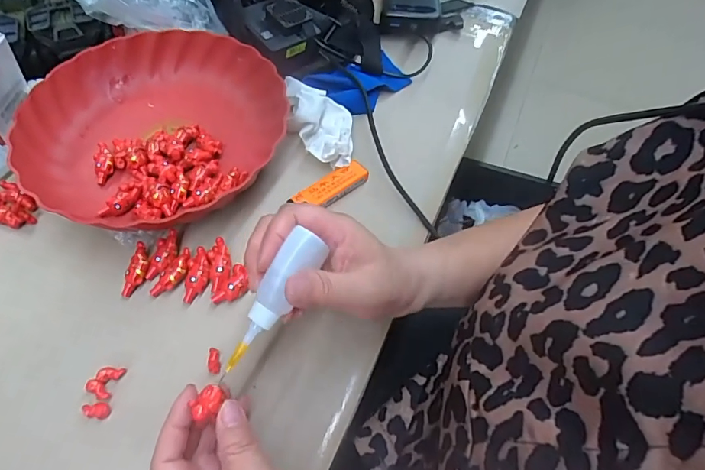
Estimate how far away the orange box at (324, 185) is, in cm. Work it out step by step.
Edge pixels: (291, 203), (356, 161)
Real size ≈ 7.2 cm
Size in pixels = √((356 - 291)² + (203 - 161)²) = 77 px
Focal length ≈ 440 px
Distance from the camera = focal length · real size / size in pixels = 440 · 7.2 / 77 = 41.1 cm
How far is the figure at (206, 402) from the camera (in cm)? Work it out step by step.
Edge pixels: (223, 387), (192, 421)
Real size ≈ 2.6 cm
Size in pixels = √((223 - 192)² + (421 - 387)²) = 46 px
Distance from the camera = focal length · real size / size in pixels = 440 · 2.6 / 46 = 24.9 cm
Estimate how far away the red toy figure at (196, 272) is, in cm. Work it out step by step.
Edge pixels: (203, 247), (187, 304)
Real size ≈ 4.7 cm
Size in pixels = √((203 - 187)² + (304 - 247)²) = 59 px
Distance from the camera = focal length · real size / size in pixels = 440 · 4.7 / 59 = 35.1 cm
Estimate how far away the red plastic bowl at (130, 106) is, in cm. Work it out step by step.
Edge pixels: (9, 130), (286, 129)
Real size ≈ 27.8 cm
Size in pixels = √((286 - 9)² + (130 - 129)²) = 277 px
Distance from the camera = focal length · real size / size in pixels = 440 · 27.8 / 277 = 44.2 cm
